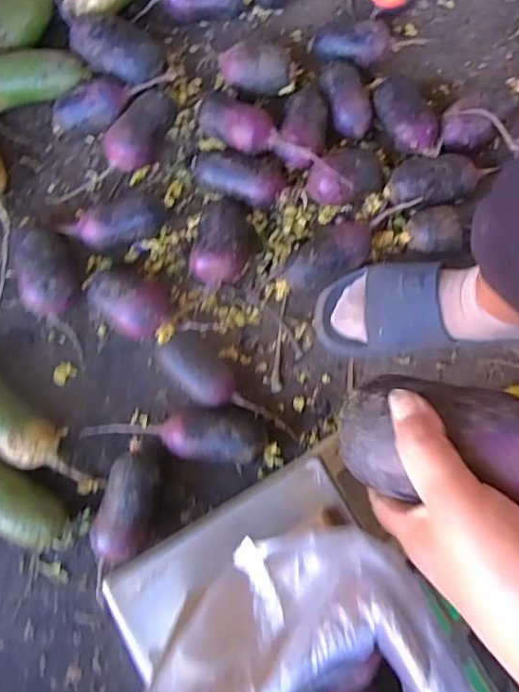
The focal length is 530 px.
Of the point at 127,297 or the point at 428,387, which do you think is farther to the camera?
the point at 127,297

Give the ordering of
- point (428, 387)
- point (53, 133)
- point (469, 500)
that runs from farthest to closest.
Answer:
point (53, 133)
point (428, 387)
point (469, 500)

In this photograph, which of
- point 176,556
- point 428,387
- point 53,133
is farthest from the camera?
point 53,133

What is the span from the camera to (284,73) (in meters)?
0.636

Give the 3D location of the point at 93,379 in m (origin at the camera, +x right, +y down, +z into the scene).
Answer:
(-0.199, 0.038, 0.641)

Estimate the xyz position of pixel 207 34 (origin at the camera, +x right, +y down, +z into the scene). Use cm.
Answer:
(-7.3, -43.7, 69.7)

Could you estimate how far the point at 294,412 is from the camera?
0.639m

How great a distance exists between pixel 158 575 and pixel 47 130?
1.844 ft

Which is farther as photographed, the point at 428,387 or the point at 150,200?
the point at 150,200

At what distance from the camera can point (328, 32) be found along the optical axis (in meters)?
0.651

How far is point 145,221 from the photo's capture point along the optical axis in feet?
2.019

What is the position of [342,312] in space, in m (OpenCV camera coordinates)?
(0.097, -0.041, 0.623)

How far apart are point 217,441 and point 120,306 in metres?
0.184

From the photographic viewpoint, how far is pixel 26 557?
0.623 m

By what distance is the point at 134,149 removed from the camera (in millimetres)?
621

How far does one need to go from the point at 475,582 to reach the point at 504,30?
0.742 meters

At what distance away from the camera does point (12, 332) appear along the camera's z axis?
0.654 m

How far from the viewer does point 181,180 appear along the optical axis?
658mm

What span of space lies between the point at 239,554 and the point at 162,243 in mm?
421

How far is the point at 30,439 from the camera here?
23.22 inches

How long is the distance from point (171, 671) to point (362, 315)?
1.365 feet

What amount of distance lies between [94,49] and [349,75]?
32.2 centimetres

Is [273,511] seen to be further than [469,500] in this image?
Yes
